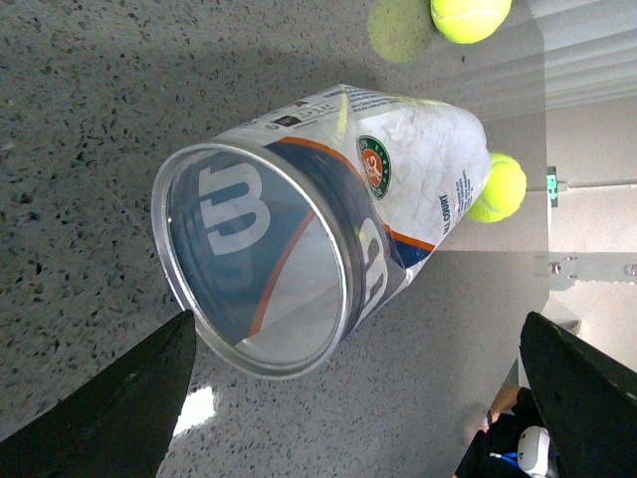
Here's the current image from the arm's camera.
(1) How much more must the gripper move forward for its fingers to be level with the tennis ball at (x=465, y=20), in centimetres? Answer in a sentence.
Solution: Measured along the approach axis, the fingertips are short of the tennis ball at (x=465, y=20) by 29.9 centimetres.
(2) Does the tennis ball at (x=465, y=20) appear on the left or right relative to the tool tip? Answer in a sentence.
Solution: Aligning the TCP with the tennis ball at (x=465, y=20) requires a shift to the right.
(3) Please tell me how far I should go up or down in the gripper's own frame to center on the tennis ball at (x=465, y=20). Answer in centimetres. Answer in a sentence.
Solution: In the end effector's frame, the vertical correction needed to align with the tennis ball at (x=465, y=20) is 6.7 centimetres up.
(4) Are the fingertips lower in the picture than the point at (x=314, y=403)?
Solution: No.
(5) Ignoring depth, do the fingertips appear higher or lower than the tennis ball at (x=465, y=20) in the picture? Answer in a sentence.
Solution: The fingertips are lower in the picture.
